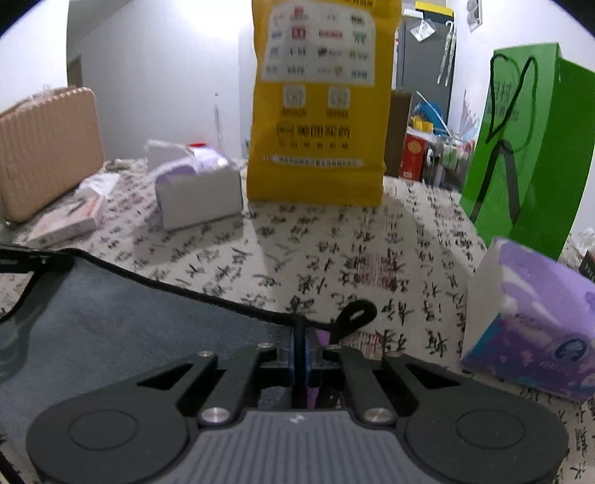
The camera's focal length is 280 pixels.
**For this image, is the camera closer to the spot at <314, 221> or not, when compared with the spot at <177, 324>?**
no

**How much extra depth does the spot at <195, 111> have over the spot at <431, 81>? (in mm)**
430 mm

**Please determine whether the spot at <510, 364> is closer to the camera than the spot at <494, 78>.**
yes

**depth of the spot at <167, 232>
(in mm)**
301 mm

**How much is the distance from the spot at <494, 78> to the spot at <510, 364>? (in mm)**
357 mm

